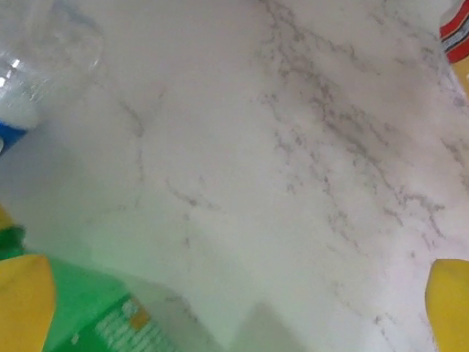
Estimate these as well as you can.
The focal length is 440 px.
- sideways and vertical correction to aim the gripper at the green bottle?
1. left 40 mm and up 39 mm
2. left 40 mm and down 39 mm
3. right 40 mm and up 39 mm
4. right 40 mm and down 39 mm
- 2
- What distance along the pointing axis separates the jaws from the green bottle?
1. 58 mm
2. 18 mm
3. 105 mm
4. 32 mm
- 2
